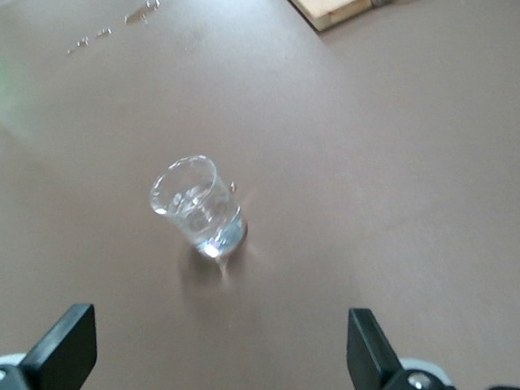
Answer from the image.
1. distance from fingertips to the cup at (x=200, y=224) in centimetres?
12.5 centimeters
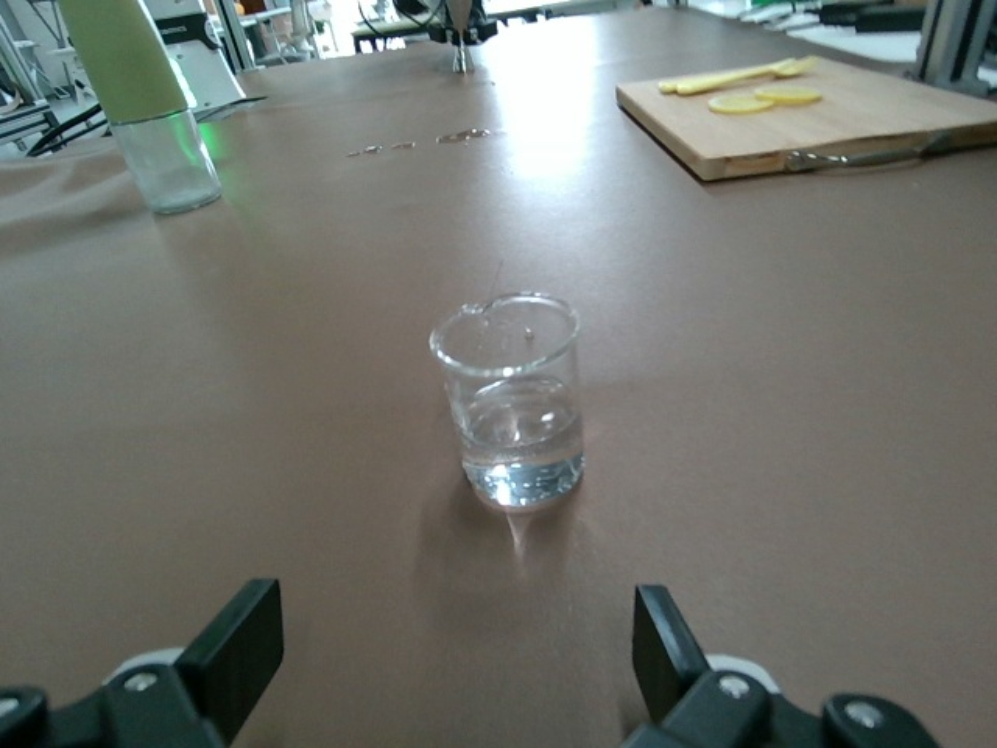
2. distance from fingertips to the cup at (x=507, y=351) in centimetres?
8.1 centimeters
